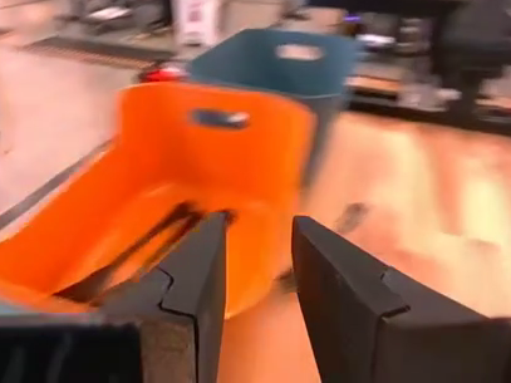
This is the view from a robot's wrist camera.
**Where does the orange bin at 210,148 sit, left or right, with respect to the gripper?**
Left

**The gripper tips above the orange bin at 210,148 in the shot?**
No

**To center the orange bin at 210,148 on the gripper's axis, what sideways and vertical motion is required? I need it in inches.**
Left by 1.0in and down by 3.1in

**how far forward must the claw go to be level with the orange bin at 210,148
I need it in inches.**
12.2in

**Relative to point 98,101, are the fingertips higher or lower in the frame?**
Lower

